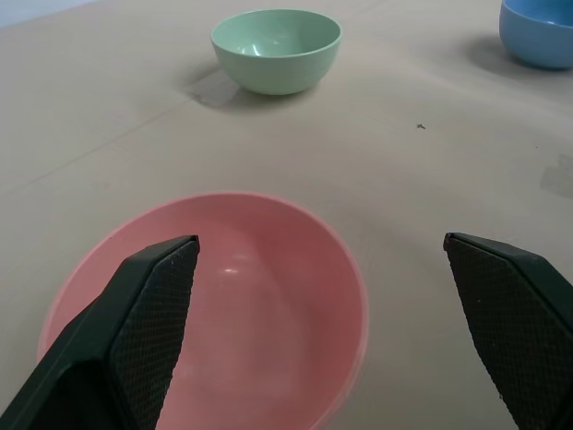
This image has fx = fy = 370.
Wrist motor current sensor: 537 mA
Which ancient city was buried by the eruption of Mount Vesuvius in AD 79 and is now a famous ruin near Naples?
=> Pompeii
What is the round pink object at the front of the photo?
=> It is a pink bowl.
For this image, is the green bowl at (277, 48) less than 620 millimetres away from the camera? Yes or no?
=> Yes
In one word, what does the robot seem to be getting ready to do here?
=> Grasping
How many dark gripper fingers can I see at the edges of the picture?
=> There are two gripper fingers.
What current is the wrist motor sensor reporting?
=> 537 mA
